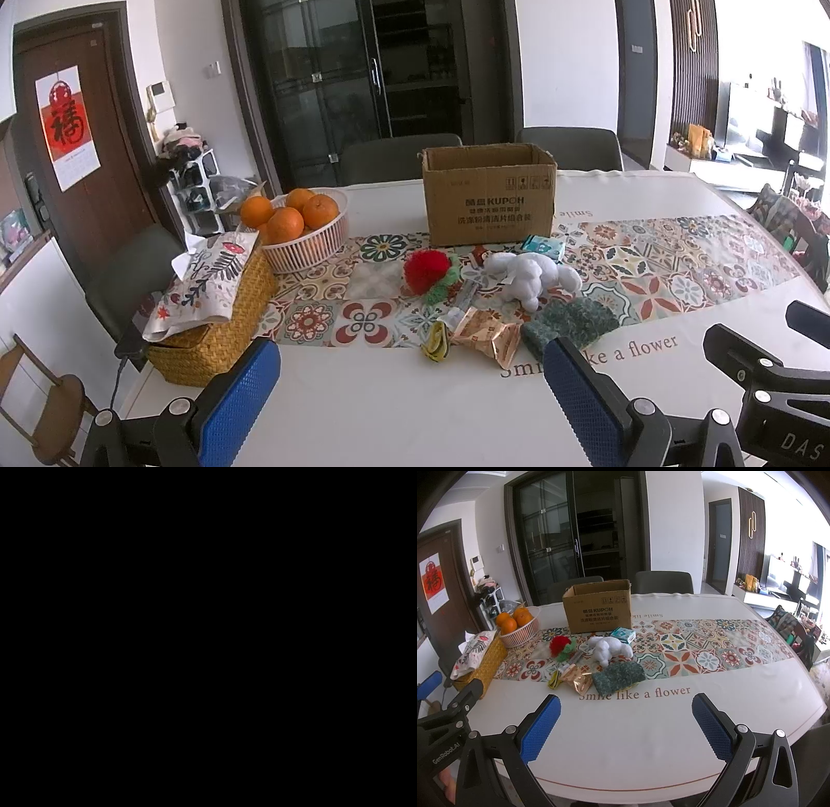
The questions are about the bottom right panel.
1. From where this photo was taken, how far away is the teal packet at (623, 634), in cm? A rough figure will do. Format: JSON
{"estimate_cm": 52}
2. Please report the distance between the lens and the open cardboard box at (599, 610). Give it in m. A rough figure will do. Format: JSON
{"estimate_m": 0.53}
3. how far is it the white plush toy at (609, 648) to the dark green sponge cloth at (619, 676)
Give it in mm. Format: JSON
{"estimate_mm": 87}
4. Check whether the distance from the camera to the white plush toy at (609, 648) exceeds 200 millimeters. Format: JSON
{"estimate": true}
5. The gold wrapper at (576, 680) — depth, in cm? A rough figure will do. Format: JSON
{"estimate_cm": 38}
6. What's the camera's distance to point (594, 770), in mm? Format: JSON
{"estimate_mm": 238}
